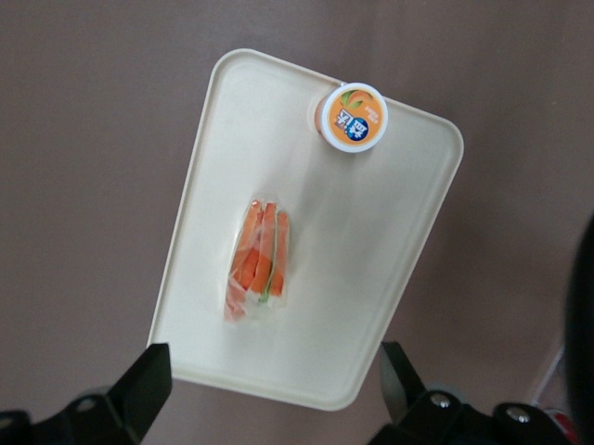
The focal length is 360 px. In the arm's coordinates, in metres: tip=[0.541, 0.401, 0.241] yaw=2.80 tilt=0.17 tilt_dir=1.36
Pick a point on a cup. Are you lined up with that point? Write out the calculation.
Cup: at (351, 116)
Spot straight below the gripper: (287, 207)
Offset right in the image: about 0.055 m
Offset up in the image: about 0.094 m
Image right, in the arm's axes = (cos(yaw), sin(yaw)) = (cos(2.80), sin(2.80)) = (-0.942, 0.335)
Image up, in the arm's axes = (-sin(yaw), cos(yaw)) = (-0.335, -0.942)
Move = offset right * image right + offset up * image up = 0.055 * (-0.942, 0.335) + 0.094 * (-0.335, -0.942) = (-0.083, -0.070) m
Target = tip + move = (0.541, 0.401) + (-0.083, -0.070) = (0.458, 0.331) m
Length of the move = sqrt((-0.083)^2 + (-0.070)^2) = 0.109 m
Lined up (within 0.02 m)? 0.109 >= 0.02, so no
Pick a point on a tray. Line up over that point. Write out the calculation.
Tray: at (390, 278)
Spot straight below the gripper: (287, 207)
Offset right in the image: about 0.117 m
Offset up in the image: about -0.091 m
Image right, in the arm's axes = (cos(yaw), sin(yaw)) = (cos(2.80), sin(2.80)) = (-0.942, 0.335)
Image up, in the arm's axes = (-sin(yaw), cos(yaw)) = (-0.335, -0.942)
Move = offset right * image right + offset up * image up = 0.117 * (-0.942, 0.335) + (-0.091) * (-0.335, -0.942) = (-0.080, 0.125) m
Target = tip + move = (0.541, 0.401) + (-0.080, 0.125) = (0.461, 0.526) m
Length of the move = sqrt((-0.080)^2 + 0.125^2) = 0.148 m
Lined up already (within 0.02 m)? 0.148 >= 0.02, so no
